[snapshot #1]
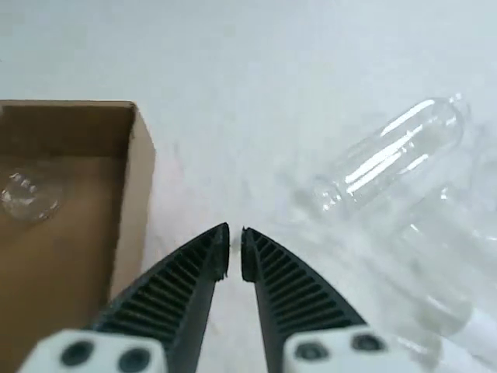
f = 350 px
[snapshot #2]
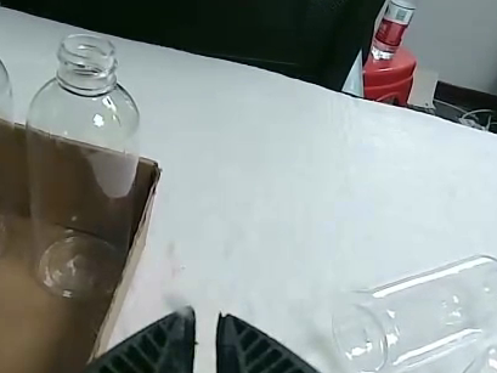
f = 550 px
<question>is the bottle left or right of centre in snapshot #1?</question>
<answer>right</answer>
